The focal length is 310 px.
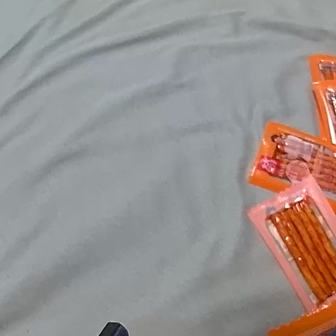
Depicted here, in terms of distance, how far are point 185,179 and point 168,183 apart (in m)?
0.014

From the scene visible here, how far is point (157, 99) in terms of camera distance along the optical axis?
295 mm

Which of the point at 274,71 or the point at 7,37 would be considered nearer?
the point at 274,71

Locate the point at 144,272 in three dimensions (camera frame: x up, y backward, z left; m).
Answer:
(-0.080, -0.233, 0.020)

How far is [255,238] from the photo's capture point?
23.3 centimetres

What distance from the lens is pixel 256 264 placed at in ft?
0.740

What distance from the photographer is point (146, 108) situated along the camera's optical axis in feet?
0.961

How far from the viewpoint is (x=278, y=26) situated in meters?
0.321

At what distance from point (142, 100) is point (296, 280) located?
211mm

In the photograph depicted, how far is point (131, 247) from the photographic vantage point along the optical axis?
24.2cm

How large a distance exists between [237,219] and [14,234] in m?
0.201

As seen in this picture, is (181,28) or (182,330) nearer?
(182,330)

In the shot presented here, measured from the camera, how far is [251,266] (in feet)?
0.739

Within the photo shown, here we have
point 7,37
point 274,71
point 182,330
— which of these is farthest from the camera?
point 7,37

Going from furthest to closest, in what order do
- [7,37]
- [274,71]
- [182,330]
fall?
1. [7,37]
2. [274,71]
3. [182,330]

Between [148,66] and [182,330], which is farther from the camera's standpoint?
[148,66]

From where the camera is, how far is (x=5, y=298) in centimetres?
23.8

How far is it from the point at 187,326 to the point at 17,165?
22.1cm

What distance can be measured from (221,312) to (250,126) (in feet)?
0.525

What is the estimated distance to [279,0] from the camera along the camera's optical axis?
0.342 m

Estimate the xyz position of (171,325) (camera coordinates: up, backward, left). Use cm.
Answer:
(-11.7, -21.5, 0.1)

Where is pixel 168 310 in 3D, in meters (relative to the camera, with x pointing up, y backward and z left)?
(-0.107, -0.220, 0.002)

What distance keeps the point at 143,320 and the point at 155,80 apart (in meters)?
0.219
